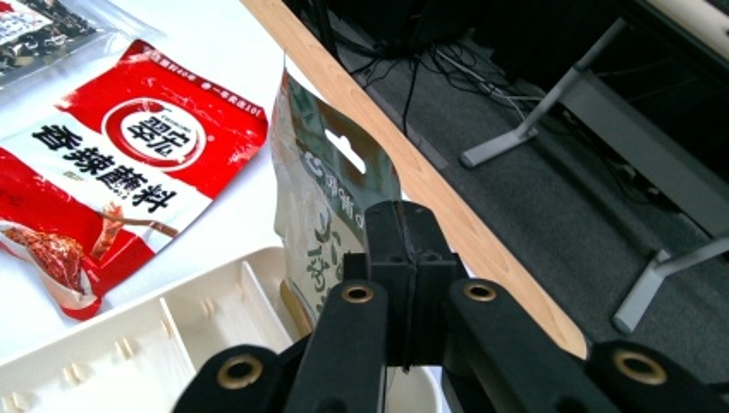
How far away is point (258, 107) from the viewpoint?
0.346 m

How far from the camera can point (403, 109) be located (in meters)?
1.561

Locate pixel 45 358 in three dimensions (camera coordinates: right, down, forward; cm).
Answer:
(-15.8, 7.6, 18.5)

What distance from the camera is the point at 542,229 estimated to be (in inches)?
56.87

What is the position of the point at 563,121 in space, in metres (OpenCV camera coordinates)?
(0.992, -0.424, 1.851)

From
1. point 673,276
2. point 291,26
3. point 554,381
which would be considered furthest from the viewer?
point 673,276

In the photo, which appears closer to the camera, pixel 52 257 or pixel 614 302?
pixel 52 257

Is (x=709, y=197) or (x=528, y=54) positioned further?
(x=528, y=54)

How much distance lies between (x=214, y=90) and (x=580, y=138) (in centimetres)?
198.7

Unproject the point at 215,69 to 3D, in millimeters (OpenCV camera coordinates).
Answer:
(-154, -142, 387)

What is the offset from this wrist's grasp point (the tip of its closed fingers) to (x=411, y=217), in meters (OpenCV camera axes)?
(0.004, -0.004, -0.012)

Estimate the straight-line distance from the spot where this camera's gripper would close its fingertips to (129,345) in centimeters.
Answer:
19.7

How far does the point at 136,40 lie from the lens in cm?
34.1

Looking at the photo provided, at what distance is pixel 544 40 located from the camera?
1776mm

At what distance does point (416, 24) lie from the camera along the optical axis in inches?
62.00

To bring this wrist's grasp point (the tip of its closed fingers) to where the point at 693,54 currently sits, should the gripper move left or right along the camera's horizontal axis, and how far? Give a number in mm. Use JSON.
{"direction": "right", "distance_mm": 644}

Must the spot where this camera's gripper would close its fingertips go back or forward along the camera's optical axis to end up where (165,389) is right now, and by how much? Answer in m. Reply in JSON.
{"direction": "forward", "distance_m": 0.111}

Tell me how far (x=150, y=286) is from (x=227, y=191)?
0.095 meters

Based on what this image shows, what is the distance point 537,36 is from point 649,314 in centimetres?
128.7

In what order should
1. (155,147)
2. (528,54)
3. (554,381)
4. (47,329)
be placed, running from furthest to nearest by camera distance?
(528,54)
(155,147)
(47,329)
(554,381)

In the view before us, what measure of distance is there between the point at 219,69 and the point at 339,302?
387 mm

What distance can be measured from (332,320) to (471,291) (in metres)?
0.028

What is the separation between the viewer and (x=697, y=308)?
58.31 inches

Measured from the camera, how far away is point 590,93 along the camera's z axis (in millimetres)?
1396

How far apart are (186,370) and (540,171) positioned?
5.523ft

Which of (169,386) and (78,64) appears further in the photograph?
(78,64)

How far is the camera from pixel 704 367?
1324 millimetres
